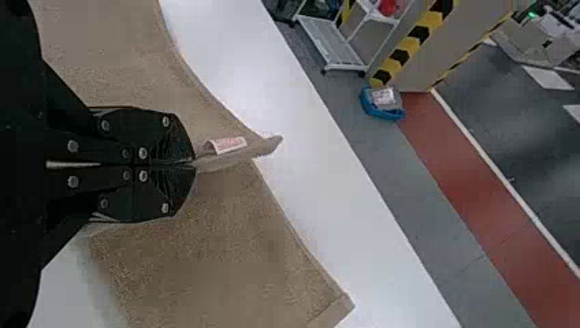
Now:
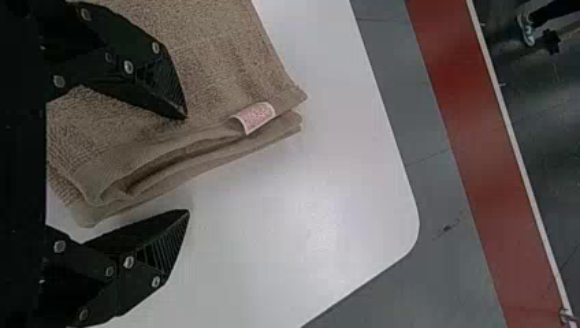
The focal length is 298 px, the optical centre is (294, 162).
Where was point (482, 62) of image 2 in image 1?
[483, 163]
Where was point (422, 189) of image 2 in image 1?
[470, 307]
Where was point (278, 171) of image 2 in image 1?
out of view
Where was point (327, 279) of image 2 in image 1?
out of view
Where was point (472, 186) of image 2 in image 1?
[524, 293]
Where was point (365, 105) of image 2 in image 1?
[418, 288]
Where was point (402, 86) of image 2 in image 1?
[417, 201]
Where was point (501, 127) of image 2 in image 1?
[527, 222]
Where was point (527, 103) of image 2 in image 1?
[542, 192]
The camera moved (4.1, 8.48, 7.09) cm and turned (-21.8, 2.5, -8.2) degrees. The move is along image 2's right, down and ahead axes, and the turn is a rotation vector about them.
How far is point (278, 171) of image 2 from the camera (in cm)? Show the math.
In image 1: out of view, so can't triangulate
Depth by eye ≈ 24.4 cm
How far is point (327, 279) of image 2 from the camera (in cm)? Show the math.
In image 1: out of view, so can't triangulate
Depth by eye ≈ 25.1 cm
